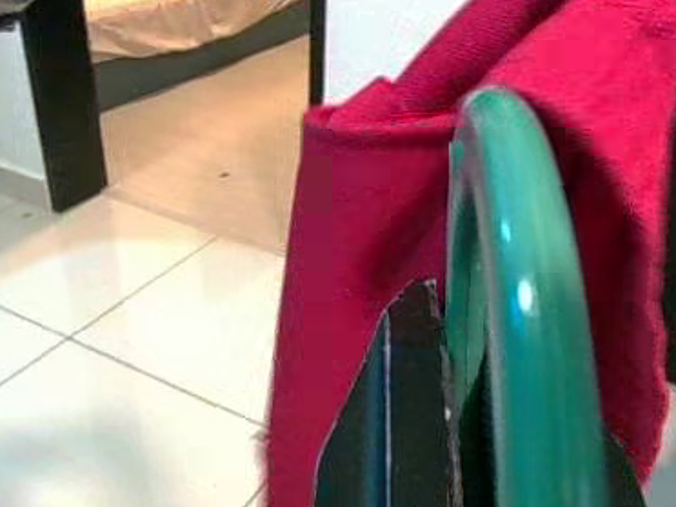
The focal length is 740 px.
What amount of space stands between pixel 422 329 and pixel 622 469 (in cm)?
2.6

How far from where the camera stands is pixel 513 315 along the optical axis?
0.061 metres

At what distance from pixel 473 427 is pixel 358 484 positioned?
0.050ft

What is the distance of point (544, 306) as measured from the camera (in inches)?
2.37

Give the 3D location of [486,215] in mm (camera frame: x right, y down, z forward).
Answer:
(14, -4, 67)

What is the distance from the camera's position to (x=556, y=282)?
6.1 centimetres

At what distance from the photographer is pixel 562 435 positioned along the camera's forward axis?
0.058 m

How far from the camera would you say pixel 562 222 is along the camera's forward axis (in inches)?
2.54

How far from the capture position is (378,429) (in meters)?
0.074

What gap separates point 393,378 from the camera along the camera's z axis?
0.078 meters

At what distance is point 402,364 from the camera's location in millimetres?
80

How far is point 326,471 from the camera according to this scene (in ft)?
0.244

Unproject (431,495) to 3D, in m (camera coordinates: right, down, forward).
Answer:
(0.009, 0.022, 0.067)

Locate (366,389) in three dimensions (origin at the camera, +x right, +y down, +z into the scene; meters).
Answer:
(0.003, 0.015, 0.080)
